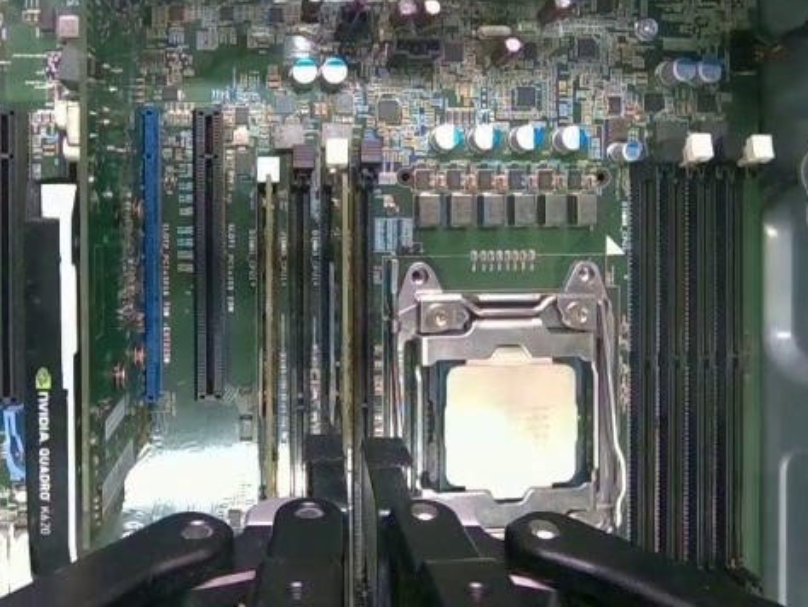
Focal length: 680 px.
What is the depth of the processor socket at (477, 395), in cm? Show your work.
True size ≈ 7.2 cm
Opposite edges: (398, 398), (616, 392)
Size in the image = sqrt((616 - 398)^2 + (398 - 392)^2) = 218 px
Depth = focal length * true size / size in the image = 680 * 7.2 / 218 = 22.5 cm
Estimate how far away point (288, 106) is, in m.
0.217
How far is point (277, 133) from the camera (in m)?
0.213
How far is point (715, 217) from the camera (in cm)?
22.6
